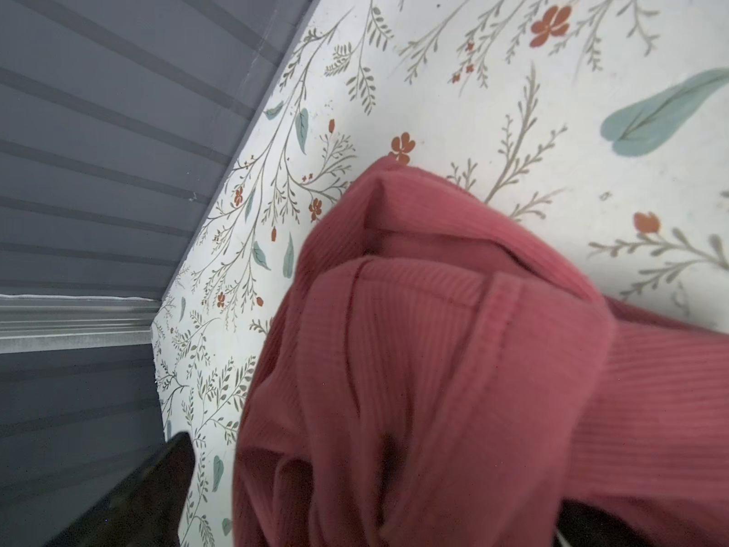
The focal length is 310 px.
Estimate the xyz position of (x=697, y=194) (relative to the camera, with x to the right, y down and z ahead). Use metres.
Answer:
(0.101, -0.023, 0.100)

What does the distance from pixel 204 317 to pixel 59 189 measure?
17.5 cm

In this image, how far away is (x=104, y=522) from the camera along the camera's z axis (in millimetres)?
59

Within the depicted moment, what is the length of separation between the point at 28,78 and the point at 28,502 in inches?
13.96

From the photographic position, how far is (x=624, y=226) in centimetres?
11.0

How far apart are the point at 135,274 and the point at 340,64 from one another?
0.370m

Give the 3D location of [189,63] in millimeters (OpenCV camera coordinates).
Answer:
(-150, -168, 253)

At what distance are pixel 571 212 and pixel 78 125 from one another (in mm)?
358

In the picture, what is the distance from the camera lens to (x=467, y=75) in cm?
14.9

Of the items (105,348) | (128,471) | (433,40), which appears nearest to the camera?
(433,40)

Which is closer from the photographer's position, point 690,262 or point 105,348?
point 690,262

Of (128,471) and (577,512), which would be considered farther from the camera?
(128,471)

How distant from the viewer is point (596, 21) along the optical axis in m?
0.119

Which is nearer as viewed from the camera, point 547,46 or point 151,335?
point 547,46

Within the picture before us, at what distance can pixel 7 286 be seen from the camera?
31.7cm

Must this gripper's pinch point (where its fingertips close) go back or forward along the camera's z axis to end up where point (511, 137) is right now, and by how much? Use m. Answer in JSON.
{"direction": "forward", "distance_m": 0.041}

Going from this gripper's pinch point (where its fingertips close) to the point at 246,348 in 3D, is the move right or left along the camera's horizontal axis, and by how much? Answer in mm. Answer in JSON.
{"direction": "left", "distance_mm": 92}

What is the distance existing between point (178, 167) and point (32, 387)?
0.288m

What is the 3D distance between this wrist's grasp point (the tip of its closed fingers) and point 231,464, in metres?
0.215

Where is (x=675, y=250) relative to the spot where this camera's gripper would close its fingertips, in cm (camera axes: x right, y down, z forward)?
(10.4, -5.8, 0.8)

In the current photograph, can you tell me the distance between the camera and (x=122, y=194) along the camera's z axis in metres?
0.306

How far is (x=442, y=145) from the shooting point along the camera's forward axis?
15.4 centimetres

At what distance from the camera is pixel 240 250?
268 mm

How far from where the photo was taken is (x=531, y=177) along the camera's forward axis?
0.423ft

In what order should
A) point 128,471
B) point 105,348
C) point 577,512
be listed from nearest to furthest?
point 577,512, point 128,471, point 105,348

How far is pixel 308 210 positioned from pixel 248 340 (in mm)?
115

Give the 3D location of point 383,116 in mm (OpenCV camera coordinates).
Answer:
(11, -84, 178)
